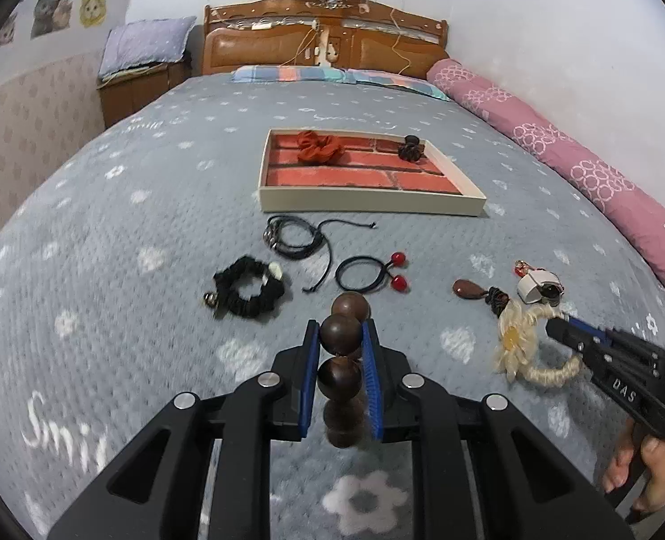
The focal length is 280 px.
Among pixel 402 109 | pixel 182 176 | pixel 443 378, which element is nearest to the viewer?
pixel 443 378

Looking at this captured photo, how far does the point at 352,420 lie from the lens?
0.109 metres

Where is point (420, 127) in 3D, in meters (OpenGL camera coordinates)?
(0.267, 0.436, -0.736)

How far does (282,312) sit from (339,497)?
0.157m

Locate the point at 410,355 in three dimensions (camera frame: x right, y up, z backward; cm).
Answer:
(6.5, -7.1, -21.6)

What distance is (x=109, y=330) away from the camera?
18.4 centimetres

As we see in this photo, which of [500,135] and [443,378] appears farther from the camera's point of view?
[500,135]

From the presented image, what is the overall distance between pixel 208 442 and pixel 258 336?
0.154 metres

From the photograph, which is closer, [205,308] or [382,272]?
[205,308]

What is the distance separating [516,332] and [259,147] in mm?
506

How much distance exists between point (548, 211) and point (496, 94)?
1.119m

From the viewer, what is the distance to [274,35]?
129.7 centimetres

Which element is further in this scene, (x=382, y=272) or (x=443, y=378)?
(x=382, y=272)

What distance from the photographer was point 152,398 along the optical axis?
0.513 ft

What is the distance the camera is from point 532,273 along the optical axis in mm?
261

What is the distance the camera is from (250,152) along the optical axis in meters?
0.463

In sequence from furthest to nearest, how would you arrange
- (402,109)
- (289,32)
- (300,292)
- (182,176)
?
(289,32)
(402,109)
(182,176)
(300,292)

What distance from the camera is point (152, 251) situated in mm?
260

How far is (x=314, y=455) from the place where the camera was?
5.92 inches

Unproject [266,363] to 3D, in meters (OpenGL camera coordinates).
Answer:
(-0.051, -0.072, -0.201)

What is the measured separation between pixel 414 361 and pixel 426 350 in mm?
17

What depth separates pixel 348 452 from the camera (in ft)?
0.504

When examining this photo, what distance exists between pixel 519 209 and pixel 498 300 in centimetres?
29.3
